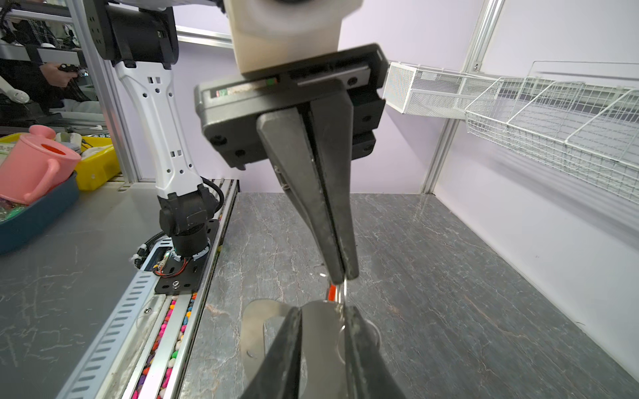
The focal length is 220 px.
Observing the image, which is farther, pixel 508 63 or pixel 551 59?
pixel 508 63

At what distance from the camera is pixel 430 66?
69.5 centimetres

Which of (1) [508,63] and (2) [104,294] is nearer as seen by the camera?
(2) [104,294]

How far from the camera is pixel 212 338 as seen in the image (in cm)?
34.6

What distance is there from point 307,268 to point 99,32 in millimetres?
473

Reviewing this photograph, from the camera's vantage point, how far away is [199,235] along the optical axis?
0.447m

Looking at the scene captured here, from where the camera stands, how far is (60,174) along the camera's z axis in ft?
1.663

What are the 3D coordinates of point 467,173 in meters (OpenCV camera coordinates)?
(0.474, -0.056, 0.736)

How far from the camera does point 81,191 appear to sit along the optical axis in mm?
607

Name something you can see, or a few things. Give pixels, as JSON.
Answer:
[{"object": "tan-grey keyring", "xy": [252, 331]}, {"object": "pink watering can", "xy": [32, 162]}]

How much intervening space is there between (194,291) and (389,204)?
587 millimetres

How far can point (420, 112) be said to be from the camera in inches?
23.46

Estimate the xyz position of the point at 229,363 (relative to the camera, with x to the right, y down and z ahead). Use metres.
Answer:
(-0.134, 0.231, 0.322)

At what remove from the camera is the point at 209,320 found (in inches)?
14.53

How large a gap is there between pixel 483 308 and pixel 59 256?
2.749 feet

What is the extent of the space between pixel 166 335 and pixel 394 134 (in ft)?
2.530

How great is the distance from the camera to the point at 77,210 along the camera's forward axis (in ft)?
1.777

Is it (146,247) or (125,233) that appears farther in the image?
(125,233)
